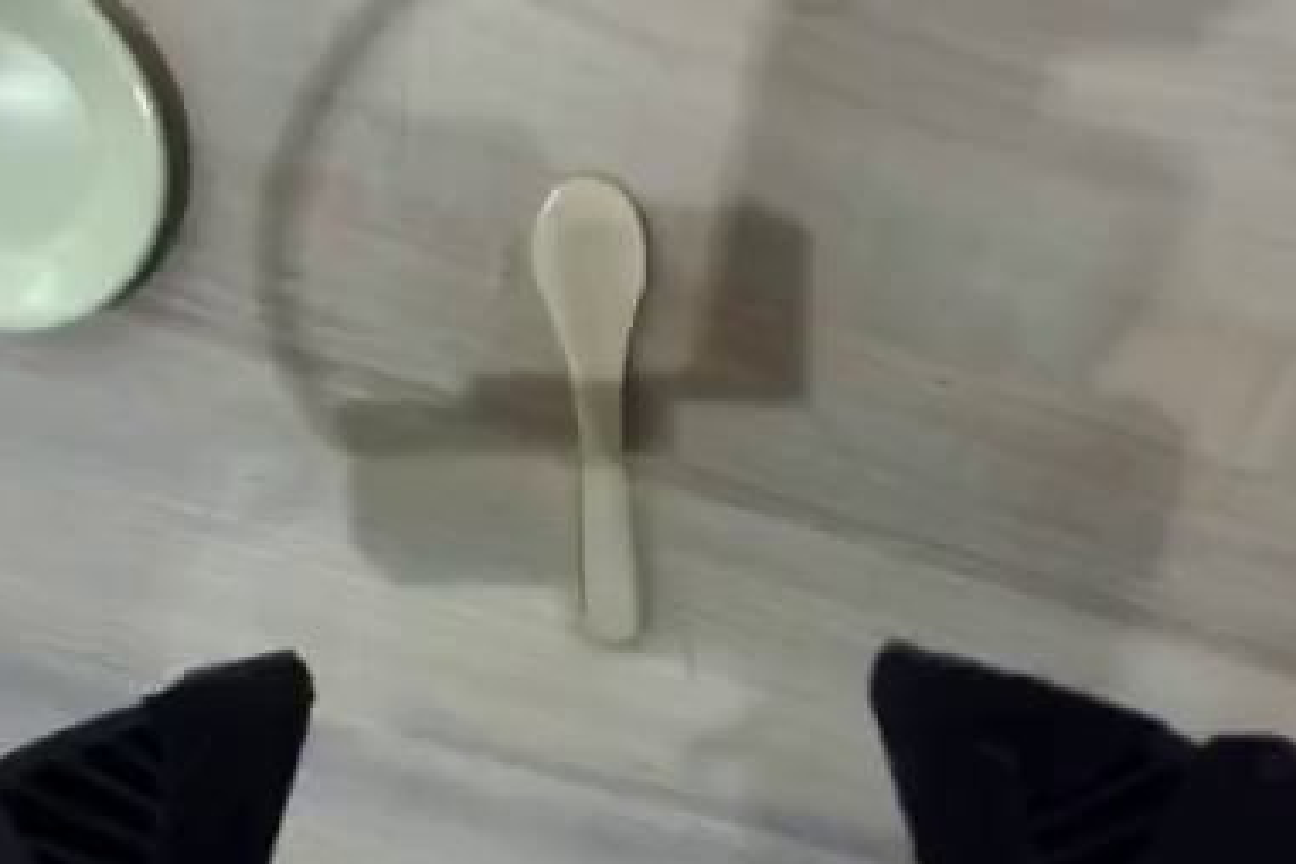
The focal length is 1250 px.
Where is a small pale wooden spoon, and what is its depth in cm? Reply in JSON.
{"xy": [590, 236], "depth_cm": 26.9}
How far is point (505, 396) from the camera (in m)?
0.289
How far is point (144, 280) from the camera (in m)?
0.280
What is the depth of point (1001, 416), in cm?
28.6
